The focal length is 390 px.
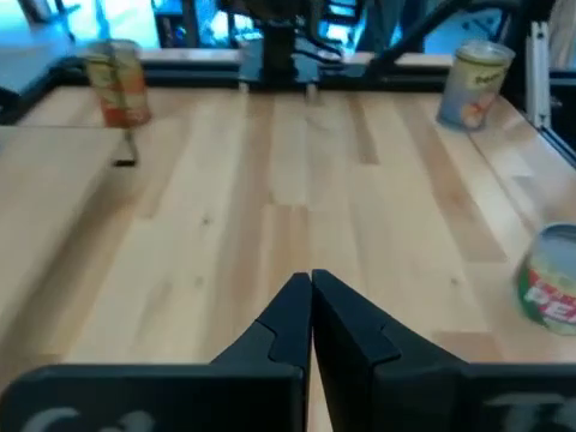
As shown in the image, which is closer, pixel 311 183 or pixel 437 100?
pixel 311 183

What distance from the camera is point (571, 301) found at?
0.280 meters

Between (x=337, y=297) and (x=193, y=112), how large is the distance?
0.527m

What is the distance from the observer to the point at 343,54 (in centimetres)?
68.9

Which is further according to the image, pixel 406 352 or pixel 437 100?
pixel 437 100

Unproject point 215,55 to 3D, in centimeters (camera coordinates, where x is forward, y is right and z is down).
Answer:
(70.1, -13.2, -29.1)

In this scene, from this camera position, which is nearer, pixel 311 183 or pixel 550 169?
pixel 311 183

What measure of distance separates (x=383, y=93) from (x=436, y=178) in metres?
0.234

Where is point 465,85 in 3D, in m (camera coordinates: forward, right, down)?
(0.504, 0.225, -0.166)

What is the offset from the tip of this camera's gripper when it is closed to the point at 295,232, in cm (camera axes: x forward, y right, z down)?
(26.6, 0.1, -0.5)

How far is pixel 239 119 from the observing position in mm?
550

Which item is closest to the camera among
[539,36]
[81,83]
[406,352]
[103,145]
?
[406,352]

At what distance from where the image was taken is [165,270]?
13.08 inches

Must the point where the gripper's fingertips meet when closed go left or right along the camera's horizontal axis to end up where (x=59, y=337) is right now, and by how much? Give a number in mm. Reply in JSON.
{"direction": "left", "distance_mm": 175}

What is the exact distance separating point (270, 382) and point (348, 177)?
423 mm

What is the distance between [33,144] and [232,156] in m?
0.215

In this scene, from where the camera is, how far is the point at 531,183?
45.1 cm

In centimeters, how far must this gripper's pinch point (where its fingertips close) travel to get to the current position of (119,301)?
24.7

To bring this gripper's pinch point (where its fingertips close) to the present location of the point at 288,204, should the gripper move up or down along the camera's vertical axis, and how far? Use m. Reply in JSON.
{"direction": "up", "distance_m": 0.032}

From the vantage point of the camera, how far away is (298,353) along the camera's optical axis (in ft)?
0.203

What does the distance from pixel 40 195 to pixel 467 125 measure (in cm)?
50.9

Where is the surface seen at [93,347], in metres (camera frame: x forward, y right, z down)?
(0.275, -0.142, 0.096)

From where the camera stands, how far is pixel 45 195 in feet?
1.095

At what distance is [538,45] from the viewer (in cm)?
56.8

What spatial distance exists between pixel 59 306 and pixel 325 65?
538 millimetres

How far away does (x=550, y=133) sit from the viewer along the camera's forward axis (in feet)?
1.770

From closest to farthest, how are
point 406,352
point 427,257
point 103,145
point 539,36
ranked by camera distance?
point 406,352, point 427,257, point 103,145, point 539,36
